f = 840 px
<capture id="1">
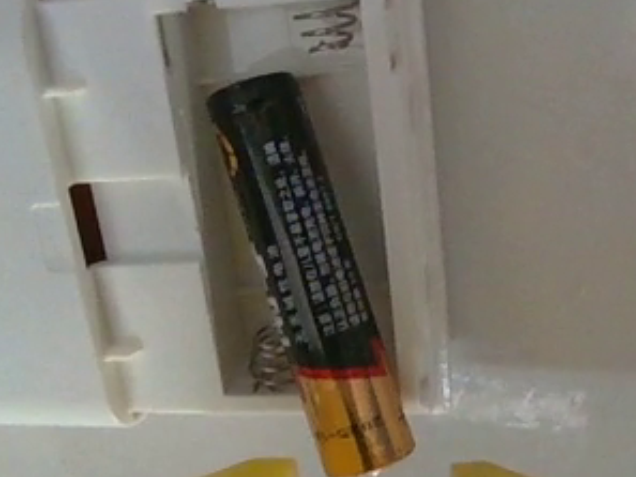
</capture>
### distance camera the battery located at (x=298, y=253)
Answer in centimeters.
About 8.9 cm.

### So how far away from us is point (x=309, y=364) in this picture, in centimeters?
About 9.1 cm.

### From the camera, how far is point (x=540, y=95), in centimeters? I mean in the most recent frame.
About 9.2 cm.

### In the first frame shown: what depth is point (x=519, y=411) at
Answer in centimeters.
About 10.8 cm.

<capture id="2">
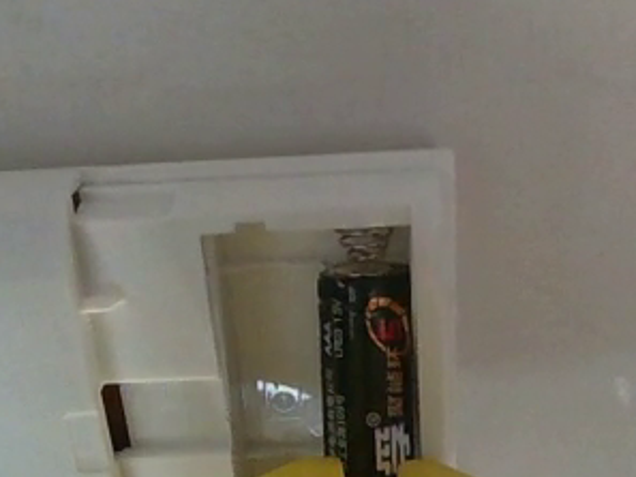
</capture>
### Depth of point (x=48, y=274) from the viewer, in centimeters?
About 8.5 cm.

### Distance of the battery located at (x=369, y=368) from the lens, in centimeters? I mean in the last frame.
About 9.2 cm.

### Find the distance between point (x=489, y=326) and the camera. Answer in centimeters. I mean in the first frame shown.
About 10.5 cm.

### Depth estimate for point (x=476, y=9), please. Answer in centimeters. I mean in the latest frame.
About 8.6 cm.

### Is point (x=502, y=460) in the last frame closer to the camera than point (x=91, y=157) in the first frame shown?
No.

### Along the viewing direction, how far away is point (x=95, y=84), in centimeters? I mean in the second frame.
About 9.2 cm.

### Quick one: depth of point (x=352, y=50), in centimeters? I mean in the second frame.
About 8.9 cm.

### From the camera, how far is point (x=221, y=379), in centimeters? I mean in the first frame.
About 9.8 cm.

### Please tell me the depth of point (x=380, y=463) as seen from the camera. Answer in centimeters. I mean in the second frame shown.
About 9.4 cm.

